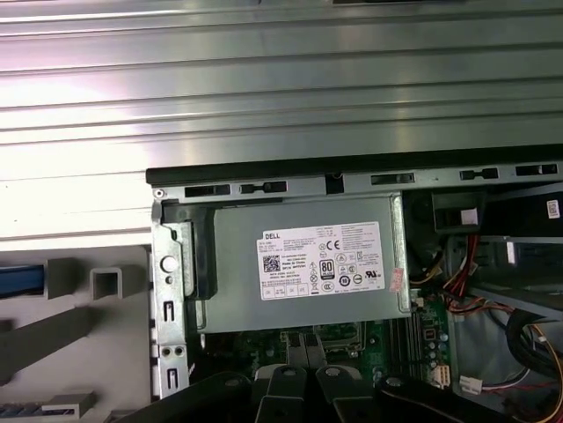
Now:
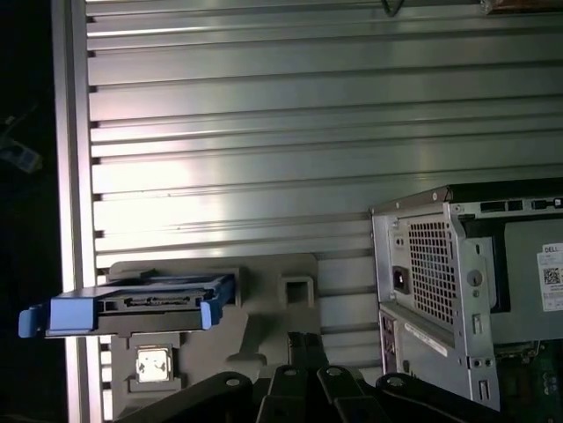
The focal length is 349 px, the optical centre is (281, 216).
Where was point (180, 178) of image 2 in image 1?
[16, 170]
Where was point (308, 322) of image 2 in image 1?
[137, 314]
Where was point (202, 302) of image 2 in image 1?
out of view
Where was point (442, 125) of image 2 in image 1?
[283, 115]
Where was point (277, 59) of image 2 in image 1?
[116, 50]
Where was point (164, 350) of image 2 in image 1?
out of view
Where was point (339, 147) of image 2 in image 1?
[175, 138]
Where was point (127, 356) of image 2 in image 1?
out of view
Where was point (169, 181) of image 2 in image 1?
[4, 173]
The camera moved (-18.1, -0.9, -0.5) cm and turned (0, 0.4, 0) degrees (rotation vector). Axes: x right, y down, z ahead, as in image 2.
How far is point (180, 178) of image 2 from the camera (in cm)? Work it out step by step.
In image 1: (16, 170)
Lens distortion: small
Without the rotation = (16, 170) rotated by (0, -0.4, 0) degrees = (12, 170)
Disparity in x = 12 - 180 = -168 px
Pixels from centre = 12 - 281 = -269 px
Depth = (focal length × move right - pixels from centre × move ahead) / disparity = (349 × (-18.1) - (-269) × (-0.5)) / (-168) = (-6316.9 - 134.5) / (-168) = -6451.4 / (-168) = 38.4 cm
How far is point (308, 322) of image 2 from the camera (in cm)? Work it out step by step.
In image 1: (137, 314)
Lens distortion: small
Without the rotation = (137, 314) rotated by (0, -0.4, 0) degrees = (134, 314)
Disparity in x = 134 - 308 = -174 px
Pixels from centre = 134 - 281 = -147 px
Depth = (focal length × move right - pixels from centre × move ahead) / disparity = (349 × (-18.1) - (-147) × (-0.5)) / (-174) = (-6316.9 - 73.5) / (-174) = -6390.4 / (-174) = 36.7 cm
